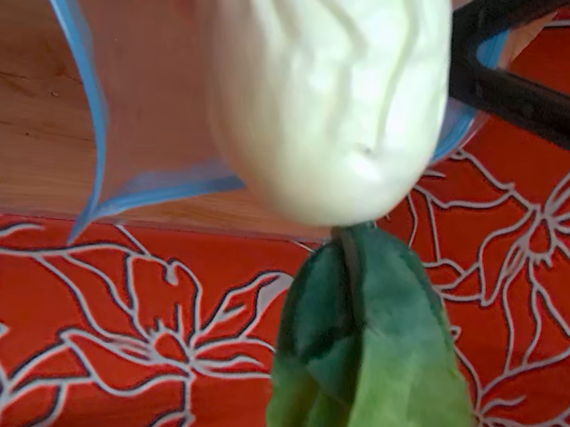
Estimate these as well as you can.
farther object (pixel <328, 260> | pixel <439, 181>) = pixel <439, 181>
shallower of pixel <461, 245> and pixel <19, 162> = pixel <19, 162>
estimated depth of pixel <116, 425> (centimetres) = 47.2
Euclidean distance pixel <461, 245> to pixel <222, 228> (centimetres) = 30.7
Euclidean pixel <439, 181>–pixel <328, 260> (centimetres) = 64.3
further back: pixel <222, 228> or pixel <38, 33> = pixel <222, 228>
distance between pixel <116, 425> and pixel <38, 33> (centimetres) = 30.7
